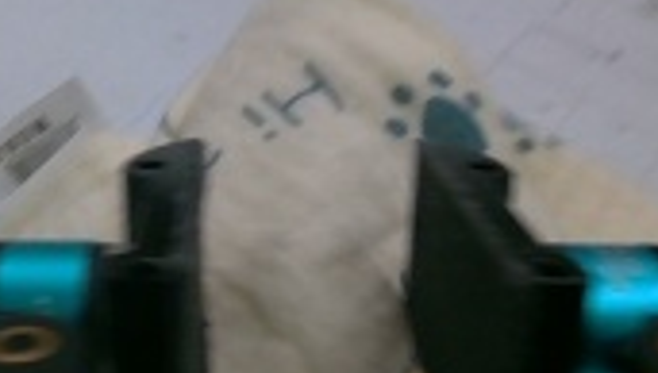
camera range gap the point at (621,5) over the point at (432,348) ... 6.7 in
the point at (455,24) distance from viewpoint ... 9.8 in
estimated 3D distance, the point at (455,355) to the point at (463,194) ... 0.7 in
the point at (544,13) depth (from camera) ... 10.2 in
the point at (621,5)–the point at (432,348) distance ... 7.9 in
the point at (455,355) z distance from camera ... 3.5 in
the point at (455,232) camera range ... 3.6 in
